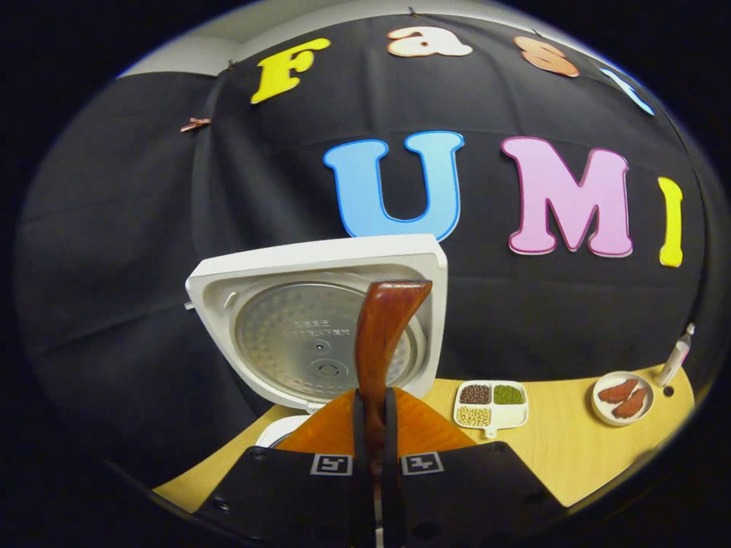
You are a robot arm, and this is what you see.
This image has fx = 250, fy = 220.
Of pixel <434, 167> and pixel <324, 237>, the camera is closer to pixel <434, 167>.
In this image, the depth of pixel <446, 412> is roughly 40.6 cm.
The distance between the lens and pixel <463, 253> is 52.4 cm.
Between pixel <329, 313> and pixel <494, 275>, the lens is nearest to pixel <329, 313>.
